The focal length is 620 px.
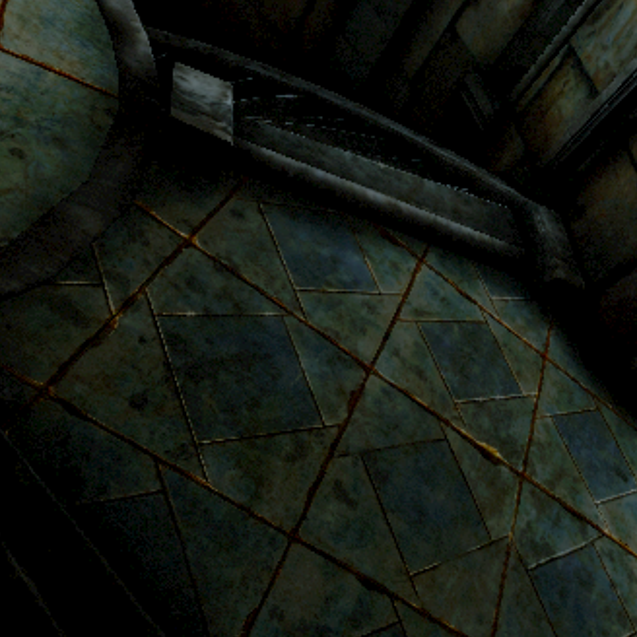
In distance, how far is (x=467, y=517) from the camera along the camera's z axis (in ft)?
8.51

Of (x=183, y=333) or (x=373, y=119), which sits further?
(x=373, y=119)

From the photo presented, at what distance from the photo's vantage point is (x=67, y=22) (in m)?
3.26

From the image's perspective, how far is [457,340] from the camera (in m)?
3.28

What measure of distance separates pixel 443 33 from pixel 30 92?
340cm

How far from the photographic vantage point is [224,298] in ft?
8.92

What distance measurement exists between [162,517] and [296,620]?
0.56 meters

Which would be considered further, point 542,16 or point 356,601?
point 542,16

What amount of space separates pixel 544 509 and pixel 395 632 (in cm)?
113

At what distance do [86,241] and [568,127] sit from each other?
323 centimetres

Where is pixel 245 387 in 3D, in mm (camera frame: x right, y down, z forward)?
(-275, 284, 2493)

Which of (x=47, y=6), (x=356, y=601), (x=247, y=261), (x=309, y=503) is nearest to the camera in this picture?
(x=356, y=601)

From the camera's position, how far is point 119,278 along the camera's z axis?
8.33 ft

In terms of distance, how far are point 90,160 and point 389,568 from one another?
6.63ft

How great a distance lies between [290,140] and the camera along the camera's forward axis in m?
3.49

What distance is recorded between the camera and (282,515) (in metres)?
2.22

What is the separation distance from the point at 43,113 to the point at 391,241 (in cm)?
164

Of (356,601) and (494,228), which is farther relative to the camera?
(494,228)

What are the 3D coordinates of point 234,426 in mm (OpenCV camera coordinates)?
(-308, 414, 2362)

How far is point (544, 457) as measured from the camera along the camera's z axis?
3.07m

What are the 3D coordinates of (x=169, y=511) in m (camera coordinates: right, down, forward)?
(-0.48, 0.64, 2.06)

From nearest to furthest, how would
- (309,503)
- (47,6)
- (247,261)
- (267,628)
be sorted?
(267,628) → (309,503) → (247,261) → (47,6)

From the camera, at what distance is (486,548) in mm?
2538
